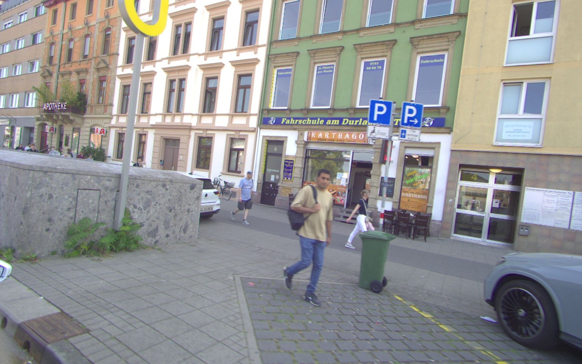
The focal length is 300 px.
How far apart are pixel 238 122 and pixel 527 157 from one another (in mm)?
13152

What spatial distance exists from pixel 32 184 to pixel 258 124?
1249 cm

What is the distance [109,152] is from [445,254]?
23863 mm

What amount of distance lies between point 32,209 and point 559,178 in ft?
44.4

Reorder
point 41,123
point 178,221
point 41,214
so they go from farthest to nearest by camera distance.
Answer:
point 41,123 → point 178,221 → point 41,214

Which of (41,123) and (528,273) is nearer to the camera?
(528,273)

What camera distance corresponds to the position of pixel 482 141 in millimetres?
10794

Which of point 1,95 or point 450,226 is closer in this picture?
point 450,226

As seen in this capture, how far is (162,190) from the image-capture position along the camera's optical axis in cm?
566

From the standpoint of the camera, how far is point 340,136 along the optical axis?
1344 cm

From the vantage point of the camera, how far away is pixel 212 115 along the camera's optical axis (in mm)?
17652

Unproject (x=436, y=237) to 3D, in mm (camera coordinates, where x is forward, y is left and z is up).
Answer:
(11394, -5514, -1742)

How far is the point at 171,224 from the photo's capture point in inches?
232

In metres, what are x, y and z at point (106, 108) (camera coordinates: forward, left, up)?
(23.14, 14.35, 6.07)

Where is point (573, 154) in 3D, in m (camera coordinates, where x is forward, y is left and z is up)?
(9.58, -8.99, 1.10)

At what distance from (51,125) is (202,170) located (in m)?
19.7

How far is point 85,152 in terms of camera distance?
72.2 feet

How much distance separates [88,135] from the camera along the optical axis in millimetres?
24306

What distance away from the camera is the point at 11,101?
110 ft

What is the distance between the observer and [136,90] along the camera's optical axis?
191 inches

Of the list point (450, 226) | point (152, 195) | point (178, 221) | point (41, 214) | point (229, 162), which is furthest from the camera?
point (229, 162)

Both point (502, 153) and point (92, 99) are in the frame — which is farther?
point (92, 99)

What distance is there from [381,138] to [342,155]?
1315 cm
